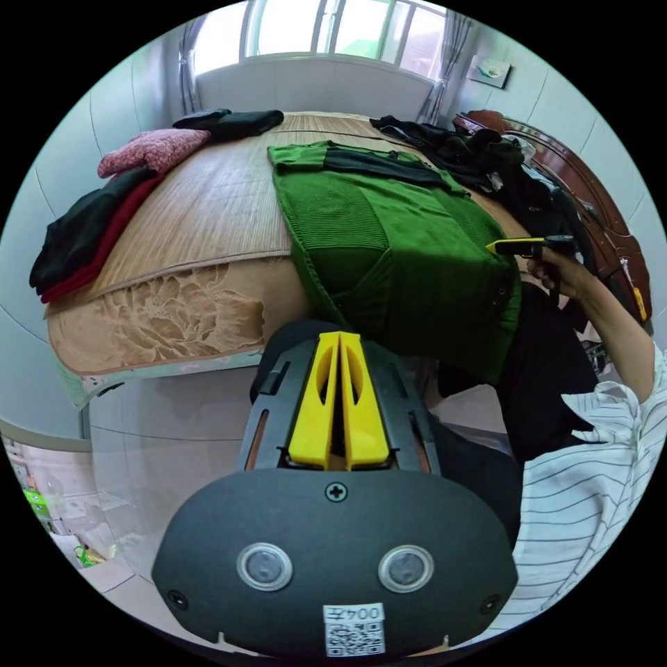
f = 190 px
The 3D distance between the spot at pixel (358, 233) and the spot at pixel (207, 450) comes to one hundred sixteen centimetres.
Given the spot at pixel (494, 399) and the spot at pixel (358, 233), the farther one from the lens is the spot at pixel (494, 399).
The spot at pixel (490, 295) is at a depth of forty-five centimetres.
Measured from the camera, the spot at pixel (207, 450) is eighty centimetres away.
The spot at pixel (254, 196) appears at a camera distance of forty centimetres.
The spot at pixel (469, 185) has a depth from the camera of sixty-nine centimetres.
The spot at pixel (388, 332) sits forty-six centimetres from the camera.
